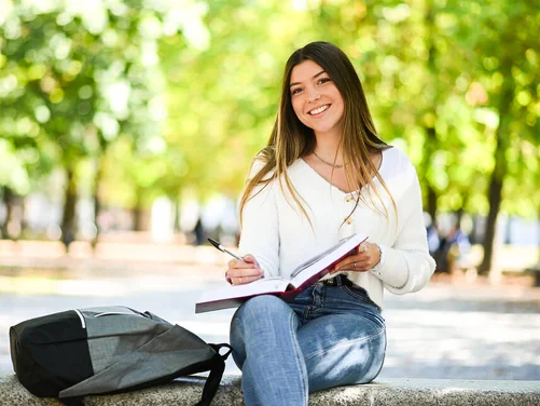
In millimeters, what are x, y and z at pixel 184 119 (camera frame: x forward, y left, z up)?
(32303, 2668, 2618)

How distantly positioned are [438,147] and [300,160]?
1854cm

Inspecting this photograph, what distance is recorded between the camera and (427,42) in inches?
664

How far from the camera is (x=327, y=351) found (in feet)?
13.2

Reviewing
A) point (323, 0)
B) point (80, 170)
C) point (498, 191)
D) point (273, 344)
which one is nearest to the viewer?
point (273, 344)

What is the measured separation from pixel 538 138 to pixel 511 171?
9.22 m

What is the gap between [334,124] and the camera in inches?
183

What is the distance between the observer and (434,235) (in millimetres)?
26953

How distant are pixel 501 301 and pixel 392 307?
316cm

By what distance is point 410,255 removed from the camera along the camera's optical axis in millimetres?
4319

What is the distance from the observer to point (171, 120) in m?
32.4

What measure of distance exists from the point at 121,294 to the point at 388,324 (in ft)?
18.8

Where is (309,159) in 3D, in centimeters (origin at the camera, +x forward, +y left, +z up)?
(471, -18, 20)

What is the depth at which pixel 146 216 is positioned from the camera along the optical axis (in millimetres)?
72423

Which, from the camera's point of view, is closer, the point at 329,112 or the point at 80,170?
the point at 329,112

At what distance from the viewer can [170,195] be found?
1848 inches

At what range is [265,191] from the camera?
459 cm

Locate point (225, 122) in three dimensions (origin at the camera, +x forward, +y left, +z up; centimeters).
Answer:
(3031, 130, 236)

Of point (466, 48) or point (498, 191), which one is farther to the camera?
point (498, 191)

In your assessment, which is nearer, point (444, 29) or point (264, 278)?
point (264, 278)

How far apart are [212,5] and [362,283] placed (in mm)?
18662

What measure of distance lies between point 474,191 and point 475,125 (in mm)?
14422

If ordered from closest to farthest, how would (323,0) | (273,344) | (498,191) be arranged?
(273,344) → (323,0) → (498,191)
